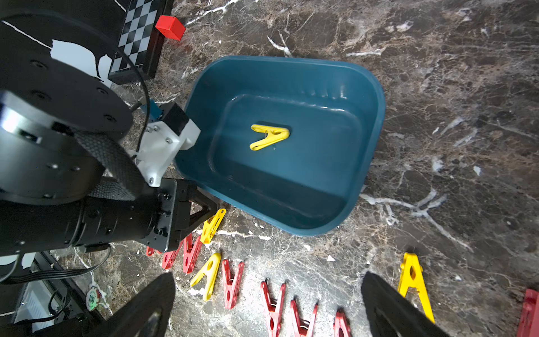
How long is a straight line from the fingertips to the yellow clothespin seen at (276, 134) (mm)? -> Roughly 199 millimeters.
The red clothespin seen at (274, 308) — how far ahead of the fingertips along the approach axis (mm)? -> 75 millimeters from the fingertips.
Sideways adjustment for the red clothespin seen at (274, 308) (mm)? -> Maybe 8 millimeters right.
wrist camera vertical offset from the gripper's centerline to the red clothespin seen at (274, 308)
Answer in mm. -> Shift 153 millimeters down to line up.
